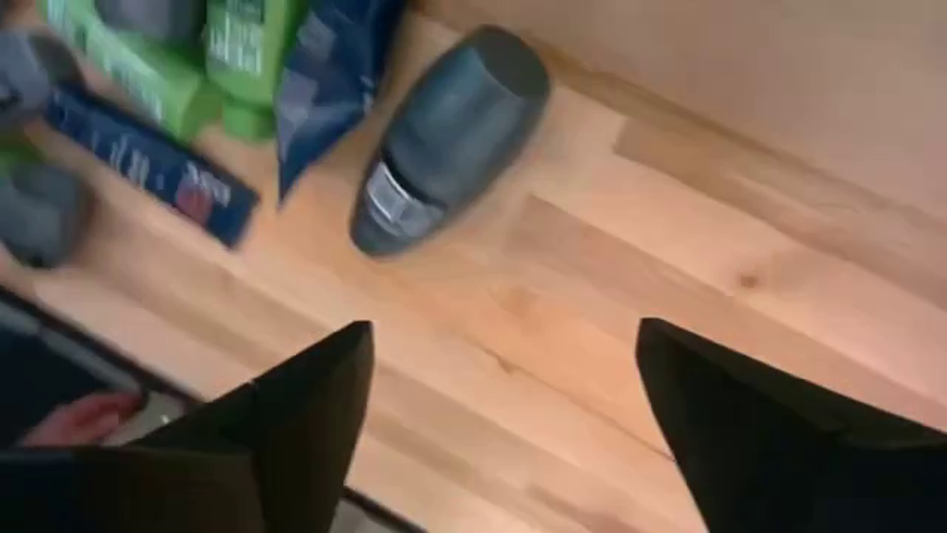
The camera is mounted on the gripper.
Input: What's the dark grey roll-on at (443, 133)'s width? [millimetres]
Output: roughly 41 millimetres
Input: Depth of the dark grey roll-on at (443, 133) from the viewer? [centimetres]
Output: roughly 15.7 centimetres
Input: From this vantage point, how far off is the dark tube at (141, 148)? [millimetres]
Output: roughly 236 millimetres
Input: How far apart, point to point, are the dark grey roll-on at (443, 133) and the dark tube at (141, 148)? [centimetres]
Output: roughly 17.4 centimetres
